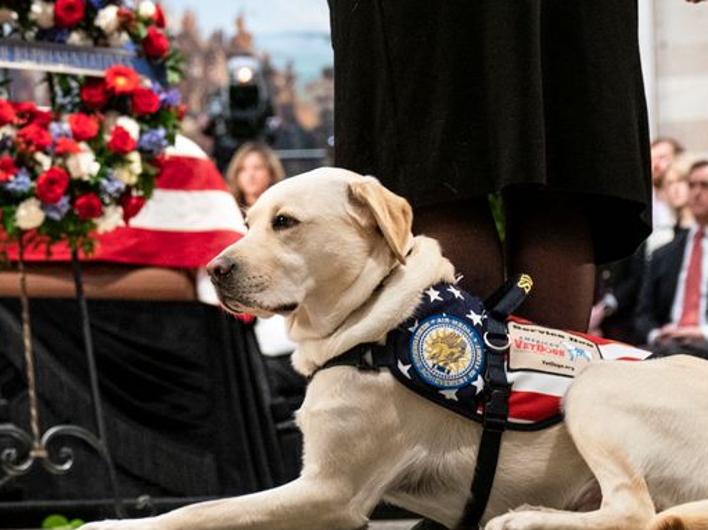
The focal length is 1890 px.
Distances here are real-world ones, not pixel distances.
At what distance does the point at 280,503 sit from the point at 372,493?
161 millimetres

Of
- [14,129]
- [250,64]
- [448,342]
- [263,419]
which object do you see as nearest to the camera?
[448,342]

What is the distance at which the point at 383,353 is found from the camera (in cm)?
305

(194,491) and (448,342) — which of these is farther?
(194,491)

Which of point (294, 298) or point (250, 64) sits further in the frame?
point (250, 64)

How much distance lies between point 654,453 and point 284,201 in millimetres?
719

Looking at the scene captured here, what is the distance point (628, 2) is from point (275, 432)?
357 centimetres

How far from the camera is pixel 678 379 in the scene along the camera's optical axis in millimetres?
3065

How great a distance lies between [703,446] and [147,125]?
3.18m

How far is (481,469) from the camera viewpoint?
3.07 metres

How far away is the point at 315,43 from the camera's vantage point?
46.0ft

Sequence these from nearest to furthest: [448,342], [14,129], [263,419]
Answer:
[448,342]
[14,129]
[263,419]

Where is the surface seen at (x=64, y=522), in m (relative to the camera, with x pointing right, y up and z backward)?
(-0.84, -0.74, -5.47)

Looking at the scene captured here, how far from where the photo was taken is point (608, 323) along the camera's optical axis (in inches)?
349

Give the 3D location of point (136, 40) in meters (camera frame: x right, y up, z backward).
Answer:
(-0.68, 0.70, -5.84)

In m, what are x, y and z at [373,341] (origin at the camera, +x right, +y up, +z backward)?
(0.03, -0.12, -3.06)

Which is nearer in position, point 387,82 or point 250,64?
point 387,82

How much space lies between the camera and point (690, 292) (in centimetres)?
855

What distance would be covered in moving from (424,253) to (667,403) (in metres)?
0.46

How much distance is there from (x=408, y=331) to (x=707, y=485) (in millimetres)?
526

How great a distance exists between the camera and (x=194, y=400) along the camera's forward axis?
6.60 meters

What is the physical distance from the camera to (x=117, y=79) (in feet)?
18.9

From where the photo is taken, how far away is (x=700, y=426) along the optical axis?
3.03 metres
